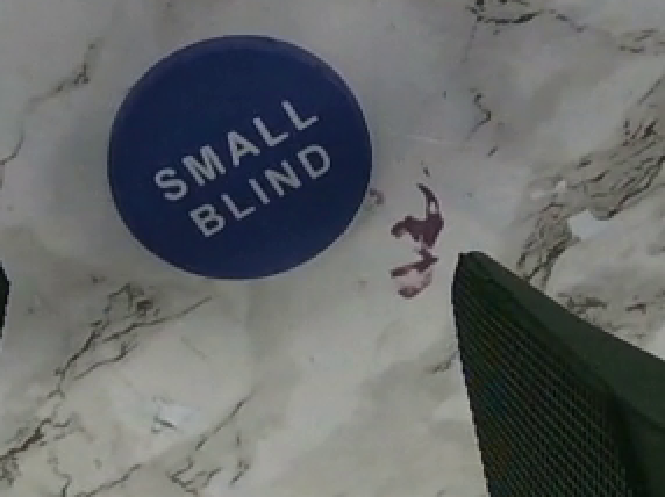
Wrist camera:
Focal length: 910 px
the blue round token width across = 4.8 centimetres.
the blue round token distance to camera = 16.5 centimetres.
